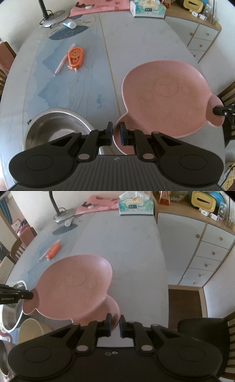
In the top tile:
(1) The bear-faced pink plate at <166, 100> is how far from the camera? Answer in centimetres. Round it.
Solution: about 20cm
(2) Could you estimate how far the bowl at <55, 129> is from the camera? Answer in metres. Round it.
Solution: about 0.22m
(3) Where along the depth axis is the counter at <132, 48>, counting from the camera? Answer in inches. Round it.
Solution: about 13in
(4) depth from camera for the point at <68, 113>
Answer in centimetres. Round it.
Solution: about 19cm
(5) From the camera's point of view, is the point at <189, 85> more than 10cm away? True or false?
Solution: true
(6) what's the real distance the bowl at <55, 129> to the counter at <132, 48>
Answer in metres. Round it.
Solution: about 0.32m
